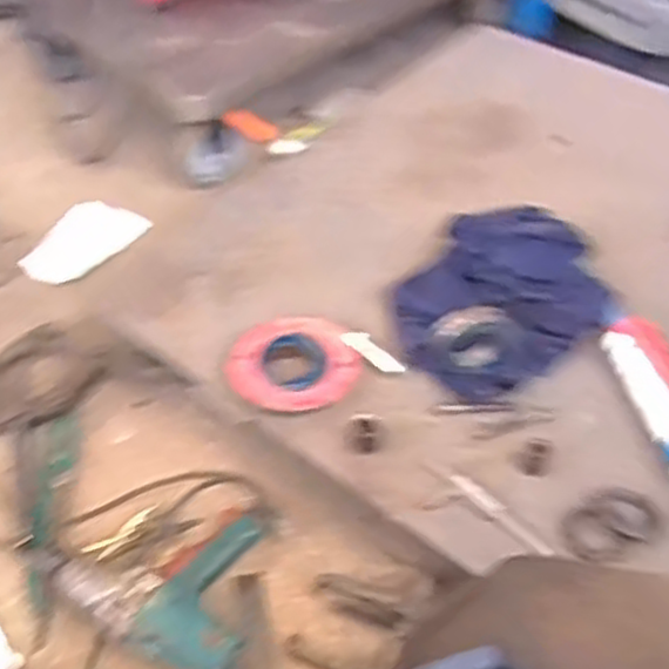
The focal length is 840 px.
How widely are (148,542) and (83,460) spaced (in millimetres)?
189

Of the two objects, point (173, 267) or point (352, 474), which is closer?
point (352, 474)

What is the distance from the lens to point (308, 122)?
153.7 cm

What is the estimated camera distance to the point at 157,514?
98.2 centimetres

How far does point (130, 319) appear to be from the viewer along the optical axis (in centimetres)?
119.4

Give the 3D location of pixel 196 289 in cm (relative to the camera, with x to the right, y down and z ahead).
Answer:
(-19.8, -6.2, 121.3)

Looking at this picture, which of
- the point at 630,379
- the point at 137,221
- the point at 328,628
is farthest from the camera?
the point at 137,221

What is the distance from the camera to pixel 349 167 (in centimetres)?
139.6

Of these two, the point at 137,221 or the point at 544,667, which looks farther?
the point at 137,221

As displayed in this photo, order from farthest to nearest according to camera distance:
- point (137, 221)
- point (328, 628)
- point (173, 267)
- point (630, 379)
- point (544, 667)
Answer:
point (137, 221) → point (173, 267) → point (630, 379) → point (328, 628) → point (544, 667)

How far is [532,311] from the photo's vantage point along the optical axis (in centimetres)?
111.1

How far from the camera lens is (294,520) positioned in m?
1.042

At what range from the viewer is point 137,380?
1.178 meters

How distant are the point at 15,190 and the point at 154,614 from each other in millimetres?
981

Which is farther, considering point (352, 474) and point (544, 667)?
point (352, 474)

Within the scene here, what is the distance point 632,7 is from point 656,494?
98.5 cm

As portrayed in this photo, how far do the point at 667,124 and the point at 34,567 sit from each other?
113.6 centimetres

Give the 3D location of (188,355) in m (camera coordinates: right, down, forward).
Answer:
(-0.195, 0.029, 1.117)

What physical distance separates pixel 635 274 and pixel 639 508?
37.8 centimetres

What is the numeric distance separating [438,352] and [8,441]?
0.574 m

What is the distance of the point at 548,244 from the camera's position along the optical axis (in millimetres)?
1115

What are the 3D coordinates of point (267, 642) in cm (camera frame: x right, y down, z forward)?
(-7.6, 35.0, 91.6)

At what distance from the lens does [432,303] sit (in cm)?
113.7
